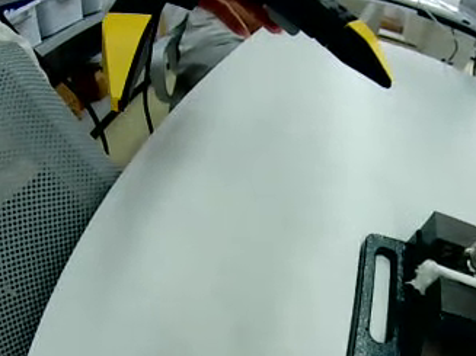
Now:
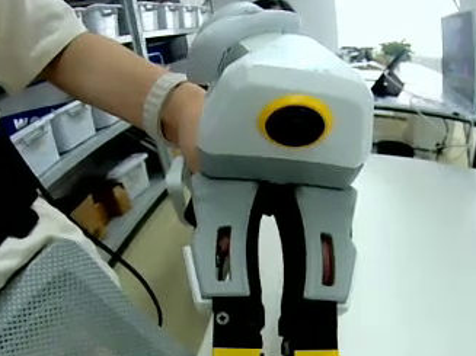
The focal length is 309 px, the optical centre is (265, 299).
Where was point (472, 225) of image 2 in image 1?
[464, 111]
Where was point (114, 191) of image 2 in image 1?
[95, 75]
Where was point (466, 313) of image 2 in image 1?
[447, 172]
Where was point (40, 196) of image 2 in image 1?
out of view
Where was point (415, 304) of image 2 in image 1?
[388, 147]
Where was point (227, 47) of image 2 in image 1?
out of view
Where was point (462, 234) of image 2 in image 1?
[451, 113]
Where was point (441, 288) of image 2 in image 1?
[421, 143]
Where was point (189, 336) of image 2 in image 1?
hidden
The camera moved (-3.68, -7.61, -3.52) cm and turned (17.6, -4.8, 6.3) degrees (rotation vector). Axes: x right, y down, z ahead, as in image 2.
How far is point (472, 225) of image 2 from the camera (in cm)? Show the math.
Match in image 1: (464, 111)
Lens distortion: too large to triangulate
Estimated depth: about 37.3 cm
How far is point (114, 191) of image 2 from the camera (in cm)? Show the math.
Match in image 1: (95, 75)
Lens distortion: too large to triangulate
Estimated depth: about 156.8 cm
